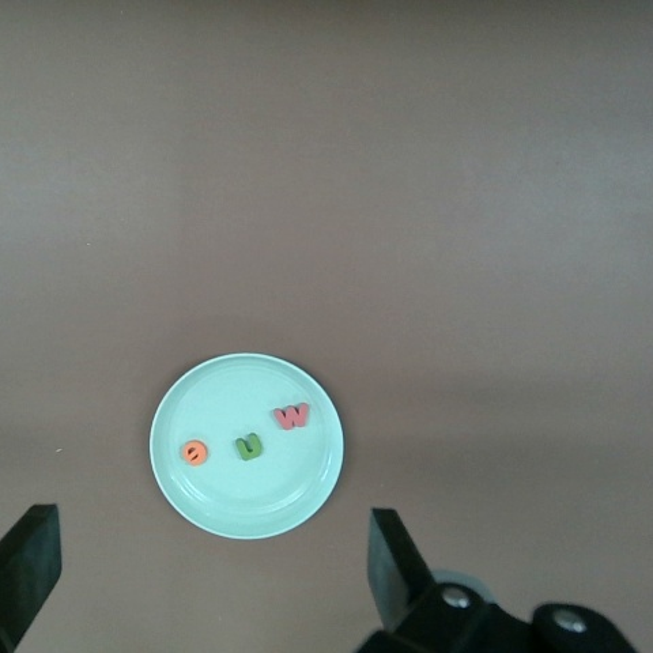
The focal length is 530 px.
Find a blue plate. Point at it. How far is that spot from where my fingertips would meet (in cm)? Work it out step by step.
Where the fingertips would meet: at (218, 520), depth: about 16.4 cm
Blue plate: at (237, 497), depth: about 56.5 cm
Ahead = object depth - fingertip depth = 56.5 - 16.4 = 40.1 cm
Right of the fingertips: about -0.7 cm
Down from the fingertips: about 12.1 cm
Straight-line distance = sqrt(ahead^2 + right^2 + down^2) = sqrt(40.1^2 + (-0.7)^2 + 12.1^2) = 41.9 cm
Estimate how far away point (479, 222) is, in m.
0.527
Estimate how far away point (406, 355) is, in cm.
54.5
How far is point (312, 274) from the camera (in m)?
0.537
